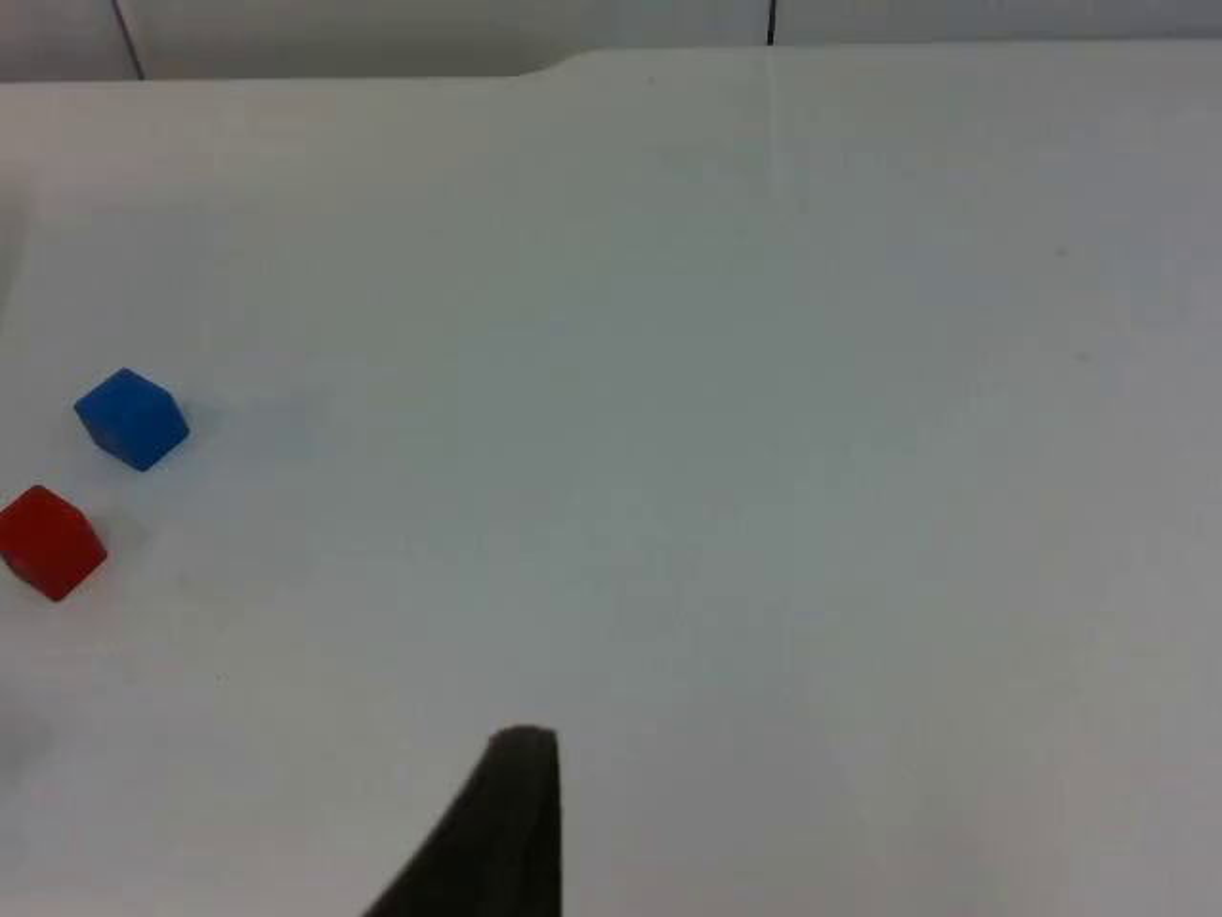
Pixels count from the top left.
**Pulling the red block located at (52,549) to centre it in the picture: is the trailing edge its left or right side?**
left

**Would swinging the camera left bring the small blue block located at (128,415) closer to the middle of the image?**
yes

**To put the small blue block located at (128,415) at the image centre by sliding the object itself, should it move right or left?**
right

**Pushing it away from the image centre, which direction does the red block located at (52,549) go: right or left?**
left

